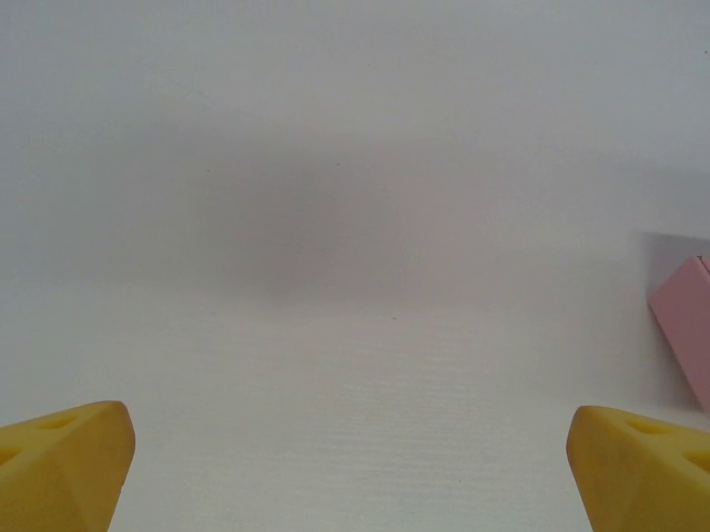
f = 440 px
Depth to pixel <528, 173>, please. (in m) Use a full sentence.
Looking through the camera, pixel <528, 173> is about 0.277 m away.
Could you tell me how far apart pixel <149, 439> and pixel <489, 457> really are? (in m) Use a full sentence.
Measured point to point, pixel <149, 439> and pixel <489, 457> are 0.176 m apart.
What is the depth value of pixel <351, 39>? (in m) Use a full sentence.
The distance between the camera and pixel <351, 39> comes out to 0.285 m.
